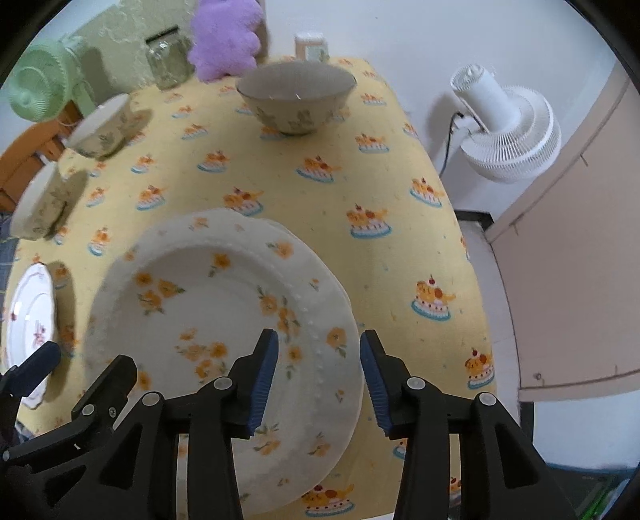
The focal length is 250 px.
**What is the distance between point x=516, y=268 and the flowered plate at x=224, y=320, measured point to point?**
124.4 centimetres

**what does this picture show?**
it shows a robot gripper's black jaws over a table with a yellow cake-print cloth, set with floral plates and bowls.

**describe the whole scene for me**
a table covered in a yellow cloth with a cake print holds a big floral plate, a smaller plate and a few bowls, with a jar and a purple fuzzy object at the far end. black gripper jaws reach in from the bottom of the view. there's a green fan on the left, a white fan on the right, and pale walls around the table.

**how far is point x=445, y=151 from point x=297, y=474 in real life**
64.8 centimetres

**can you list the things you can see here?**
there are plates, bowls, a glass jar, a purple fuzzy thing, two fans, a wooden chair and a table with a yellow patterned cloth.

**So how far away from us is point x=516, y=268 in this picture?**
89.1 centimetres

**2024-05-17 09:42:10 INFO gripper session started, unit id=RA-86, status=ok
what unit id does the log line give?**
the unit id is RA-86.

